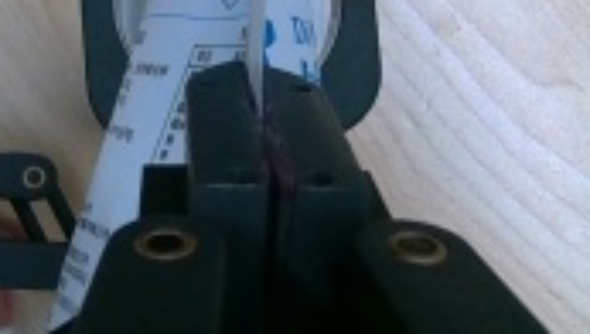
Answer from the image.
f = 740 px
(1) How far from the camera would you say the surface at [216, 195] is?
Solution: 3.2 inches
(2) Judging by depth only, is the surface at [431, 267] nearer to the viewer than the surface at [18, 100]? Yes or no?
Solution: yes
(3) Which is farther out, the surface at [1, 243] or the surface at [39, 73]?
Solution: the surface at [39, 73]
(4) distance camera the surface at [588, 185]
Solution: 11.2 inches
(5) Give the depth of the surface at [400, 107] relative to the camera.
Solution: 10.7 inches
